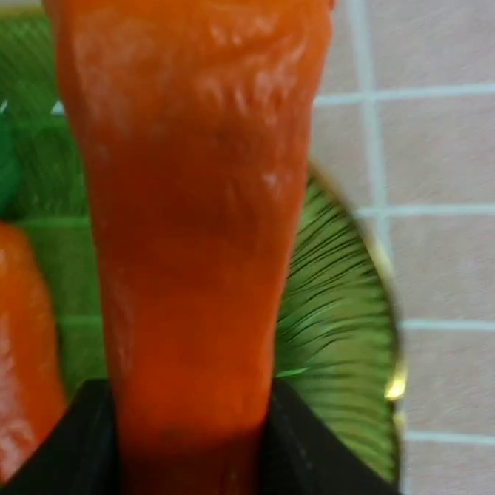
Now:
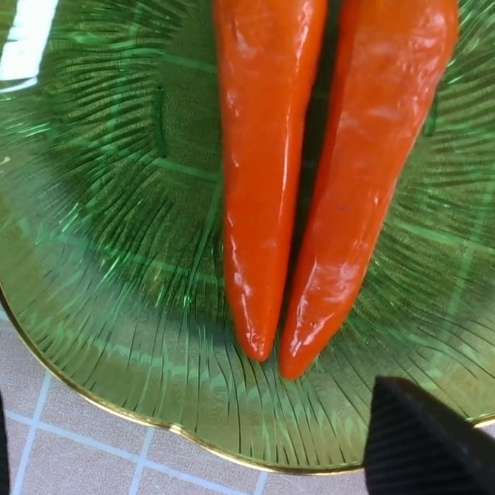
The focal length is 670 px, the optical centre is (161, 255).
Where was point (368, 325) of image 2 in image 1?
out of view
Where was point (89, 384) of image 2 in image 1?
out of view
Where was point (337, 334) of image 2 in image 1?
out of view
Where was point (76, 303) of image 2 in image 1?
out of view
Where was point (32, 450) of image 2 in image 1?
out of view
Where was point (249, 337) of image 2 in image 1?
out of view
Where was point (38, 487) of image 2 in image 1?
out of view
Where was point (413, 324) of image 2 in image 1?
out of view
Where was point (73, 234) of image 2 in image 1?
out of view
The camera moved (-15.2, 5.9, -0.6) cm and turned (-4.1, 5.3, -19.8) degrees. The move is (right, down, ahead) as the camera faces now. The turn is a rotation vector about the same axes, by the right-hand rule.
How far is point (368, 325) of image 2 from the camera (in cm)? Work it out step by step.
In image 1: out of view, so can't triangulate
Depth by eye ≈ 26.1 cm
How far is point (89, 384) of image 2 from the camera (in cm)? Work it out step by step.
In image 1: out of view, so can't triangulate
Depth by eye ≈ 24.8 cm
